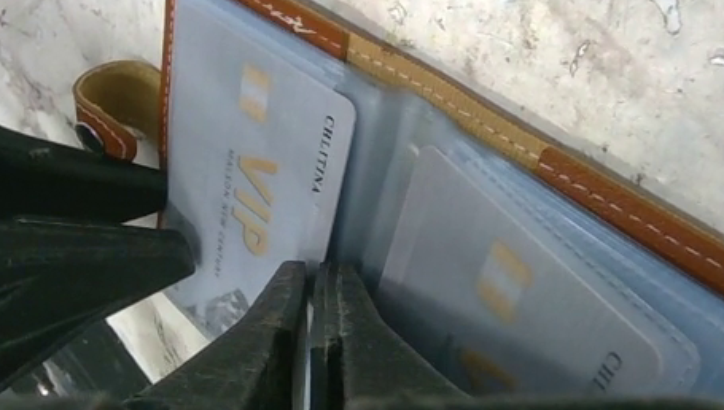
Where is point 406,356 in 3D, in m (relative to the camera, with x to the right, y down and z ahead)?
(0.006, 0.020, 0.093)

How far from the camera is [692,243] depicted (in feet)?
0.320

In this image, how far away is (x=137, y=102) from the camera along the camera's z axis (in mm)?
187

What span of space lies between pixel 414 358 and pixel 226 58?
0.277 feet

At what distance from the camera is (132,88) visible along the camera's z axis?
0.613ft

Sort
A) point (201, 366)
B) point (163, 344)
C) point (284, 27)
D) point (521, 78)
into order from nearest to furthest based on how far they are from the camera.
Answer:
point (201, 366) < point (521, 78) < point (284, 27) < point (163, 344)

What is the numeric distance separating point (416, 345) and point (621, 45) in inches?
2.60

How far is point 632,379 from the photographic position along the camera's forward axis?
102mm

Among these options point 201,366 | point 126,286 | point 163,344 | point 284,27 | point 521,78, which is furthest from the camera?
point 163,344

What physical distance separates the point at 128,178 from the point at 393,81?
8.5cm

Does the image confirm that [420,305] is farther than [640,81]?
Yes

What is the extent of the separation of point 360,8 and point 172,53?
0.054m

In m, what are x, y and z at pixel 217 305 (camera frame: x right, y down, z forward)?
(-0.039, 0.027, 0.183)

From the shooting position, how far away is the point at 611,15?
0.100 metres

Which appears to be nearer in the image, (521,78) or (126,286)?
(521,78)

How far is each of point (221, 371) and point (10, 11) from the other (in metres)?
0.210

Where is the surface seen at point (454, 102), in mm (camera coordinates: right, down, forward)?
(16, -18, 119)

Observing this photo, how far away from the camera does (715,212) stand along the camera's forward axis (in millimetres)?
98

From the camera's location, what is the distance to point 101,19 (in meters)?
0.200

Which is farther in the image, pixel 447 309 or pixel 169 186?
pixel 169 186

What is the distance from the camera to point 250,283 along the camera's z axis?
0.553 feet

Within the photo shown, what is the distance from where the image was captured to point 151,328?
232 millimetres

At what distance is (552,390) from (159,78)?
128 millimetres
